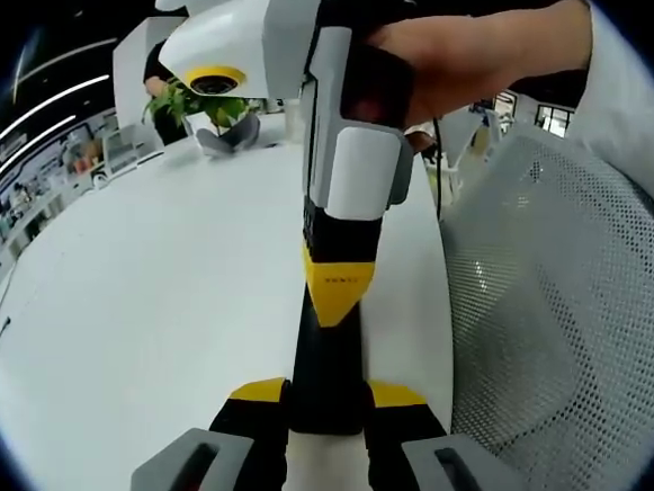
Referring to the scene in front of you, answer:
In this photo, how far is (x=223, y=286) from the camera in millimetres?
183

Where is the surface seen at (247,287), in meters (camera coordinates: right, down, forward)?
(-0.065, 0.033, 0.183)

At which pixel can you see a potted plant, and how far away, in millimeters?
(199, 101), 456 millimeters

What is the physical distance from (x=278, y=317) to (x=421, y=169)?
396 millimetres

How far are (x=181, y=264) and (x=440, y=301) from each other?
239 mm

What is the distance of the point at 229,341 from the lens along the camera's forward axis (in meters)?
0.142

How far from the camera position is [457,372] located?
0.123 m

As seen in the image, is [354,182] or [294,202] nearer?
[354,182]

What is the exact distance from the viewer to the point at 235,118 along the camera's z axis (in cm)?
53.6

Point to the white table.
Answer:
(149, 298)

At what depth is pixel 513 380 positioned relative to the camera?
8.6 centimetres

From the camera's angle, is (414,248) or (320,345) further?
(414,248)

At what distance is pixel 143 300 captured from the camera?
0.167m

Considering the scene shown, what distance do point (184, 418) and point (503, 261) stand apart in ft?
0.773

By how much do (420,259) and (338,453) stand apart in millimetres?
173

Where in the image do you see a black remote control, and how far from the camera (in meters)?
(324,360), 0.113 meters

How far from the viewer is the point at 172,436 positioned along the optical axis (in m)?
0.083

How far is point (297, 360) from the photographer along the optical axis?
0.376 ft

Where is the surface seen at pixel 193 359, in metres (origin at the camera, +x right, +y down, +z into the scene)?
(-0.091, 0.075, 0.128)

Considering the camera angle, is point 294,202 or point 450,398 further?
point 294,202
